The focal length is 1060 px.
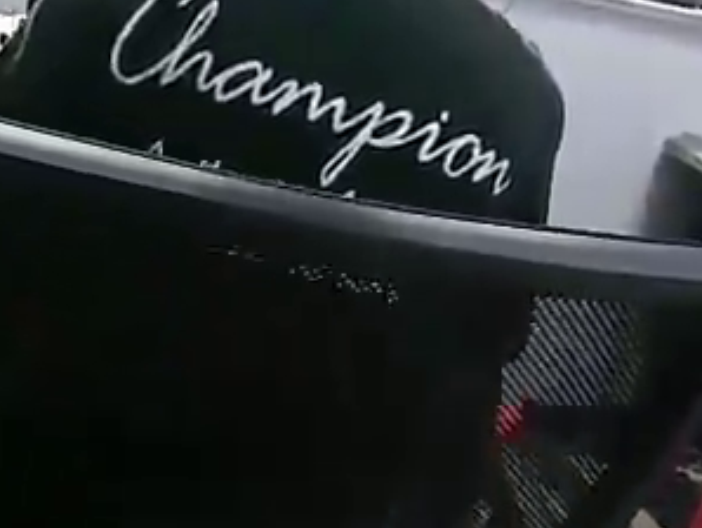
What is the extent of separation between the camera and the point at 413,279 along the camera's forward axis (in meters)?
0.389

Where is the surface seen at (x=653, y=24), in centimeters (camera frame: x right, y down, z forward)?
(47.0, -36.8, 172.2)

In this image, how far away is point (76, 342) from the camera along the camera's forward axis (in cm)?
44.5

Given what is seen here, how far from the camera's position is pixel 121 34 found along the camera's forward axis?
0.667 metres

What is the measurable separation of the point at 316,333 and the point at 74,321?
3.98 inches

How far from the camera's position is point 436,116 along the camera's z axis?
2.244ft

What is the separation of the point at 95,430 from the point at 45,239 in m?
0.121

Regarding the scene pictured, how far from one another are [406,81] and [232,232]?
34.0 cm

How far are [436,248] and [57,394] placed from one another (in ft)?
0.637

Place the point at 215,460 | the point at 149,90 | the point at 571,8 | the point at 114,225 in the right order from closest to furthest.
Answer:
the point at 114,225 < the point at 215,460 < the point at 149,90 < the point at 571,8

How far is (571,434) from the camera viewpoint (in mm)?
530

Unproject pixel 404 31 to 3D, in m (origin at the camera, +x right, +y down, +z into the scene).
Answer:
(0.033, -0.144, 0.685)

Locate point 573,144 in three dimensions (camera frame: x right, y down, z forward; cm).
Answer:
(35.8, -18.9, 175.4)

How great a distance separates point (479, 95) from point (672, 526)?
43.63 inches

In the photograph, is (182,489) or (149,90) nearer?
(182,489)

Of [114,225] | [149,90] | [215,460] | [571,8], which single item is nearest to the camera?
[114,225]

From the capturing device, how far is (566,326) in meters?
0.468

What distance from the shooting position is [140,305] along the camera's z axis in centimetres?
43.0

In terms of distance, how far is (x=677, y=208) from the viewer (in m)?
1.805

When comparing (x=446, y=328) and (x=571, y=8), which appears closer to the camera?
(x=446, y=328)

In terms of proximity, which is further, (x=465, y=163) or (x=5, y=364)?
(x=465, y=163)

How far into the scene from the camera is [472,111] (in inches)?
27.19

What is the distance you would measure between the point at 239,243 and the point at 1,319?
0.421 ft
